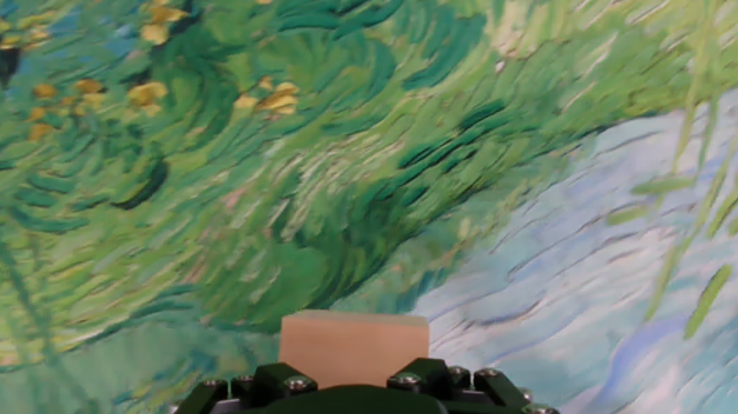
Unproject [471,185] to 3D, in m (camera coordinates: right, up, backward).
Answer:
(0.063, 0.013, -0.382)

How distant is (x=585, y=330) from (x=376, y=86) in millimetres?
195

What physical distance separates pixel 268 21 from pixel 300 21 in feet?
0.062

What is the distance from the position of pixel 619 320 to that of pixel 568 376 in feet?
0.151

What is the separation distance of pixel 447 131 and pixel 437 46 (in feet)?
0.172

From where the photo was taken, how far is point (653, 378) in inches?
15.14

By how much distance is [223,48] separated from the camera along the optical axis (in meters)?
0.374

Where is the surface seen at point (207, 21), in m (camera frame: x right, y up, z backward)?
(-0.096, 0.111, -0.373)

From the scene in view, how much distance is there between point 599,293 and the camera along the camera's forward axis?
38.4cm

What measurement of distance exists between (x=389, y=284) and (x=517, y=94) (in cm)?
14.0

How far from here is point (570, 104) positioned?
1.261 feet

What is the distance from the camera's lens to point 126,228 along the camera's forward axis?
0.370m

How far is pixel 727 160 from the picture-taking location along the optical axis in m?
0.389

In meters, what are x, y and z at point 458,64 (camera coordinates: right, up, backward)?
(0.054, 0.087, -0.381)

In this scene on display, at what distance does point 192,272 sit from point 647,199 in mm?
279

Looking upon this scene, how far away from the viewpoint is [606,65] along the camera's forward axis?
38.6 cm

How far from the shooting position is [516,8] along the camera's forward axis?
383 mm

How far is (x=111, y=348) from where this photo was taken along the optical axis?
36.9 centimetres
